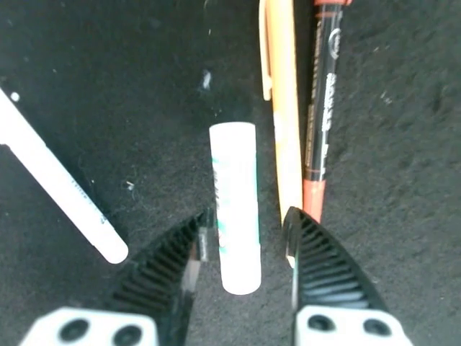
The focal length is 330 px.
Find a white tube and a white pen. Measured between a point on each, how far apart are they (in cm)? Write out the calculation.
White tube: at (234, 209), depth ≈ 14.5 cm
White pen: at (58, 187), depth ≈ 16.2 cm
Gap across the image ≈ 8.7 cm
Depth gap = 16.2 - 14.5 = 1.7 cm
Distance = √(gap across the image² + depth gap²) = √(8.7² + 1.7²) = 8.9 cm
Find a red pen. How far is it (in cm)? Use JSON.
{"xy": [324, 108], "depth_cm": 15.7}
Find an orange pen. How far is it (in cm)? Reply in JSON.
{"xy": [282, 108], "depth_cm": 15.4}
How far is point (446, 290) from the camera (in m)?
0.200
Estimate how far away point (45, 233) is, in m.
0.173
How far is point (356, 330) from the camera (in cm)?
7.2
